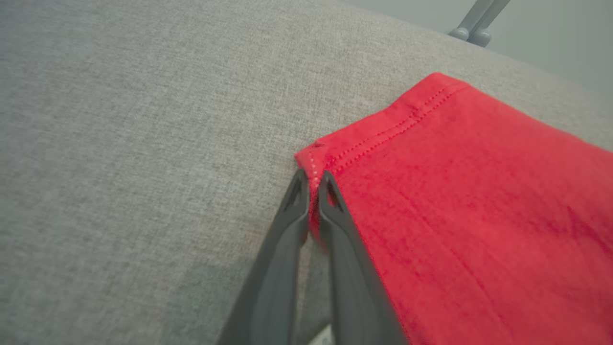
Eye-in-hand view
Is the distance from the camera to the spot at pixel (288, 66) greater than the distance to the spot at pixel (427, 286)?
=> Yes.
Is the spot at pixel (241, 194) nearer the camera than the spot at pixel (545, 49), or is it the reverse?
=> The spot at pixel (241, 194).
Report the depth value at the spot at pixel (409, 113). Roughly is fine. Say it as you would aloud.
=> One hundred twenty-three millimetres.
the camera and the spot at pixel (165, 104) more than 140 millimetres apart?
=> No.
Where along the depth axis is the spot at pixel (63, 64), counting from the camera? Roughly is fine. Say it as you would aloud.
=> One hundred nine millimetres.
